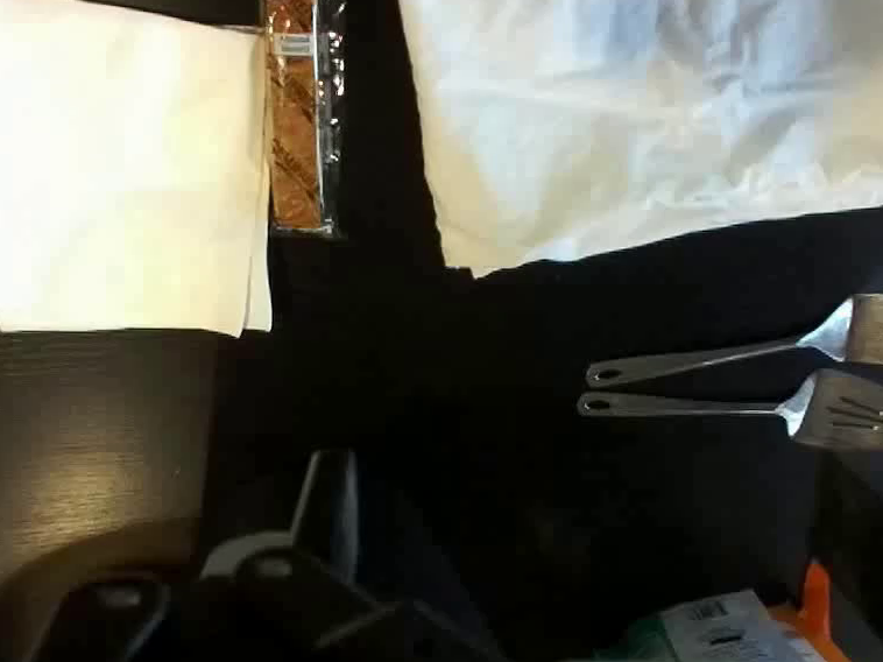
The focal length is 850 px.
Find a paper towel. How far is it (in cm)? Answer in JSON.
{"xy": [96, 157], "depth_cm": 45.4}
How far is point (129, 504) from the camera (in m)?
0.567
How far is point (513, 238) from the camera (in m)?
0.477
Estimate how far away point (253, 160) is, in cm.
46.7
